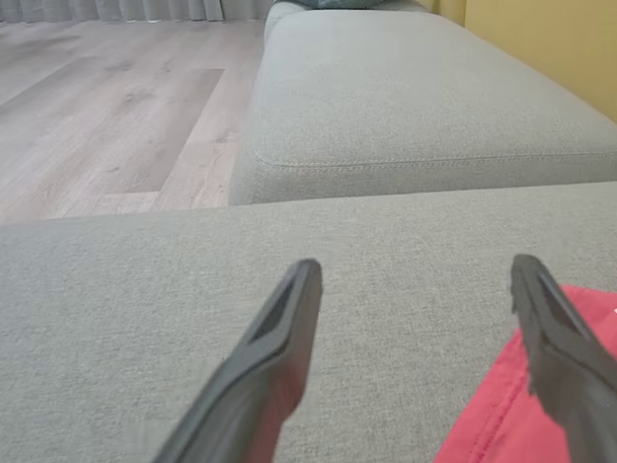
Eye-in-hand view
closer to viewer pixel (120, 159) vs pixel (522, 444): Pixel (522, 444).
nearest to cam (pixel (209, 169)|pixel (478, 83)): Pixel (478, 83).
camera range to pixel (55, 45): 9.4 ft.
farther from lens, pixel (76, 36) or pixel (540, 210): Pixel (76, 36).
